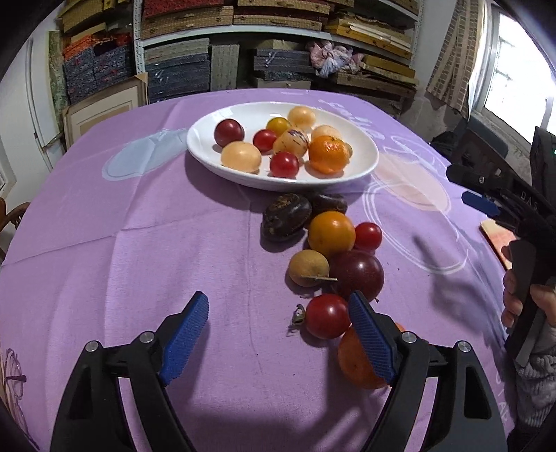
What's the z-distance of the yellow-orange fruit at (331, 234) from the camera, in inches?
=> 6.0 in
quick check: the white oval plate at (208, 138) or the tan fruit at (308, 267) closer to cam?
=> the tan fruit
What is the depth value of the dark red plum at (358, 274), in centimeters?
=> 13.1 cm
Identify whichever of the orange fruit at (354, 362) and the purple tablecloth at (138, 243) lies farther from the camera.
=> the purple tablecloth
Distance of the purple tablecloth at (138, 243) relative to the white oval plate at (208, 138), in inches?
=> 6.9 in
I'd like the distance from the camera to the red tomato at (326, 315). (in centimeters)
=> 11.9 cm
